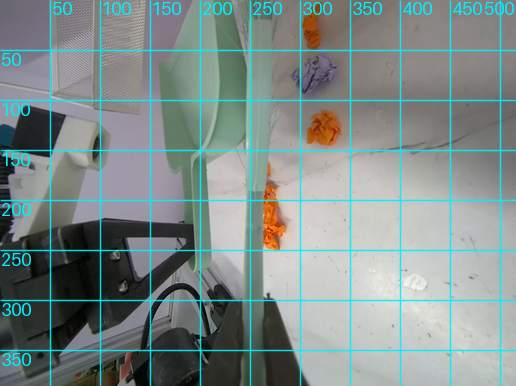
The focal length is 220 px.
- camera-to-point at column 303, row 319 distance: 26.0 centimeters.
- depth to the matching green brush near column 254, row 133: 8.8 centimeters.
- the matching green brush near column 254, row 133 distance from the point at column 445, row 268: 16.9 centimeters.
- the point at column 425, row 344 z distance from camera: 17.1 centimeters.
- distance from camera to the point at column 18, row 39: 29.3 centimeters.
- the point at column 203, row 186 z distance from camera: 16.1 centimeters.
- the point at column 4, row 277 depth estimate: 10.4 centimeters.
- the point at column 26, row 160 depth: 13.3 centimeters.
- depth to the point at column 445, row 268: 16.0 centimeters.
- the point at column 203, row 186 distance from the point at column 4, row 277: 11.1 centimeters.
